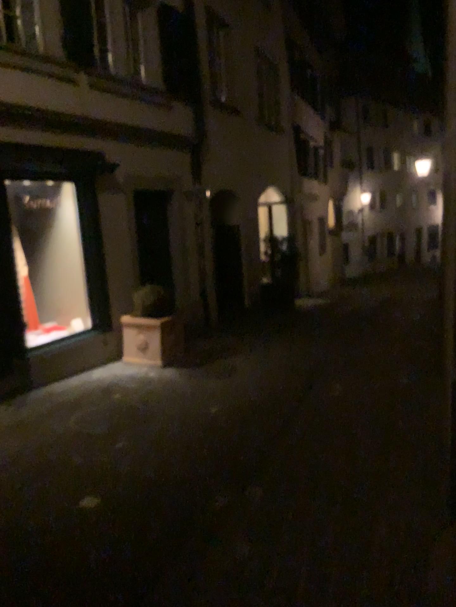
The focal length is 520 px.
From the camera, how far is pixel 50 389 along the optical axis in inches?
196

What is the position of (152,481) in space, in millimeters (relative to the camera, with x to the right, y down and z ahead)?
(-447, 1102, 3084)

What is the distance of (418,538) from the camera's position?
7.79ft

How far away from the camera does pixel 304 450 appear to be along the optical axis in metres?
3.42

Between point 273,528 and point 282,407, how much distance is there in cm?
176

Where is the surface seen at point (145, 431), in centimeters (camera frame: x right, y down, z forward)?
(-61, 101, 385)

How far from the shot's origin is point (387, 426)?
3697 millimetres

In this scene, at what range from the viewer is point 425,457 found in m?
3.17

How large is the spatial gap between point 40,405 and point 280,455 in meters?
2.28

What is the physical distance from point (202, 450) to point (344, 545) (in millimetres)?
1333

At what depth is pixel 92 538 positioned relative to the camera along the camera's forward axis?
2.55 m

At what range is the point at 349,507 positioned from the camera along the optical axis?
8.75ft

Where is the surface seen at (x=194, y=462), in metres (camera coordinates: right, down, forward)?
(-0.21, 1.06, 3.32)

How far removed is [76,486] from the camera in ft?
10.0

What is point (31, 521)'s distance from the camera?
2.70 metres
